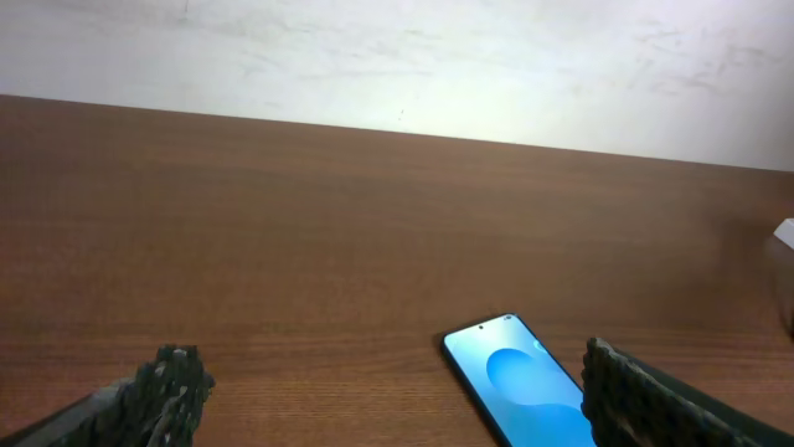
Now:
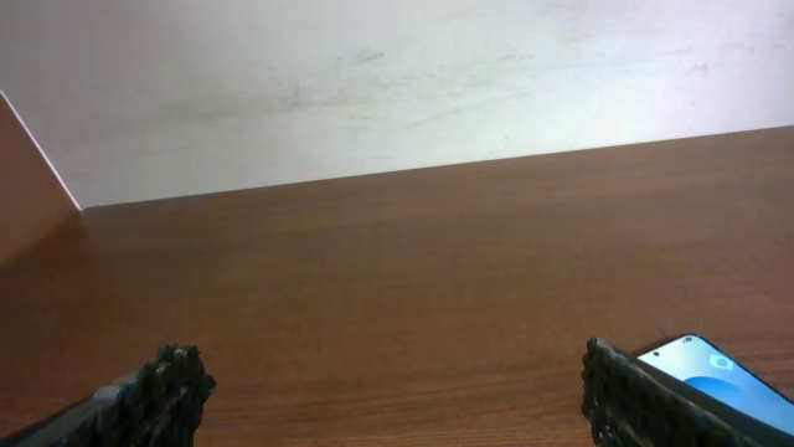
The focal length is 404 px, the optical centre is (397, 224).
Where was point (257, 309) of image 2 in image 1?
[97, 242]
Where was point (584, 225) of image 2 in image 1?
[452, 208]
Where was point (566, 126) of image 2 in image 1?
[457, 113]
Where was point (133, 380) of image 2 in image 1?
on the gripper
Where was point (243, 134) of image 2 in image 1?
[111, 40]
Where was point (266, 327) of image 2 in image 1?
[104, 262]
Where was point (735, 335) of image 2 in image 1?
[543, 318]
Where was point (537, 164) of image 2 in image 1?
[425, 144]
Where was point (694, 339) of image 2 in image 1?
[512, 318]
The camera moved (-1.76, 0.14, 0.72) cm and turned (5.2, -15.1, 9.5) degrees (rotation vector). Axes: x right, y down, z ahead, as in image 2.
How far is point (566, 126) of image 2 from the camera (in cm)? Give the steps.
Match in image 1: (457, 113)
Lens distortion: small
Corrected for the turn = (457, 113) rotated by (-5.2, 15.1, -9.5) degrees = (552, 127)
Disparity in x = 552 - 566 = -14 px
Pixels from centre = 552 - 397 = 155 px
Depth = (focal length * move right - pixels from centre * move ahead) / disparity = (404 * (-1.76) - 155 * 0.72) / (-14) = (-711.04 - 111.6) / (-14) = -822.64 / (-14) = 58.8 cm
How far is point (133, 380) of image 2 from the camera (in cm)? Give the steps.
Match in image 1: it moves with the camera, so can't triangulate
Depth: about 7.2 cm
